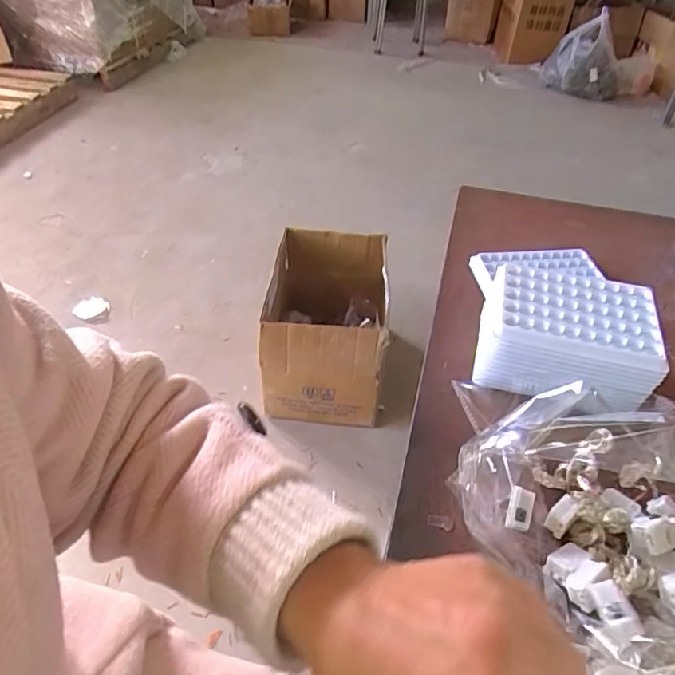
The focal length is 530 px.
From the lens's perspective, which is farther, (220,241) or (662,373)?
(220,241)

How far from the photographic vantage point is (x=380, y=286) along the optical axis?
1.414 metres

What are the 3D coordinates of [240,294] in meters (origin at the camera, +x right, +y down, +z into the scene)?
(-0.287, -0.129, 1.570)

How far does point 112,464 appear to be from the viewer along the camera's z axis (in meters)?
0.306

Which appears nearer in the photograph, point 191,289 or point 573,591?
point 573,591

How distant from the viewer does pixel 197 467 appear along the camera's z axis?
0.288 meters

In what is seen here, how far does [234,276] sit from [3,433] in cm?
144.8

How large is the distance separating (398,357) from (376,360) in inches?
14.11

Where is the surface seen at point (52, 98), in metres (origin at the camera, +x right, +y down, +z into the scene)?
(-1.316, -1.102, 2.417)

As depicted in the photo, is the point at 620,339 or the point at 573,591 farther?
the point at 620,339

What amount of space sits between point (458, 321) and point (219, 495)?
1.056ft

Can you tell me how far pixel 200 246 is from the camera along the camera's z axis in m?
1.809

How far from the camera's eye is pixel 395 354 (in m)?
1.453

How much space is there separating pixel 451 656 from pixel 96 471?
20.0 cm

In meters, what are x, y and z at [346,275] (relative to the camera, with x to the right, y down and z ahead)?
(0.024, -0.165, 1.417)

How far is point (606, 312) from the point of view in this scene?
444mm

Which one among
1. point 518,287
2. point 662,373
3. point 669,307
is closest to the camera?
point 662,373

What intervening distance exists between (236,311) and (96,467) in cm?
128.8

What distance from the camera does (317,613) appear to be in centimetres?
22.4

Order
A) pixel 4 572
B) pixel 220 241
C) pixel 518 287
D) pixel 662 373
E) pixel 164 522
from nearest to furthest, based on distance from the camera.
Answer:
pixel 4 572, pixel 164 522, pixel 662 373, pixel 518 287, pixel 220 241

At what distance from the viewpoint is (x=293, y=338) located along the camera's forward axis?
1119 millimetres

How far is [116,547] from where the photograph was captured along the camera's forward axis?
0.325 metres

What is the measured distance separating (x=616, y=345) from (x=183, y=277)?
1.465m
